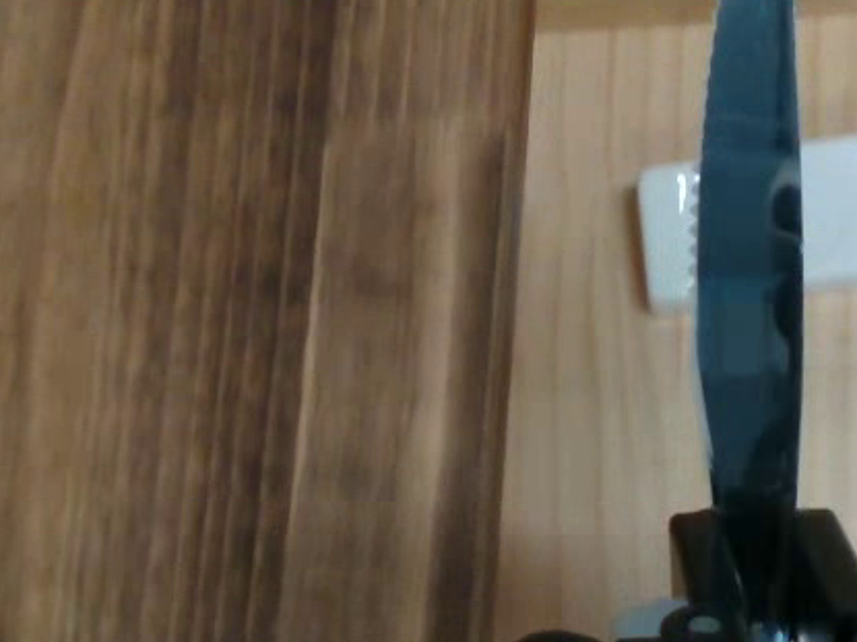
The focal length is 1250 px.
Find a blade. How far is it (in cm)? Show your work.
Pixel: (748, 316)
Edges: (699, 280), (803, 282)
Size in pixels = √((803 - 699)² + (282 - 280)²) = 104 px
Actual size ≈ 1.4 cm
Depth = focal length × actual size / size in pixels = 1250 × 1.4 / 104 = 16.8 cm
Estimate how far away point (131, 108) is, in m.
0.34
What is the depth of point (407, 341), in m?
0.31
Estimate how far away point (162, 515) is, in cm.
31.3
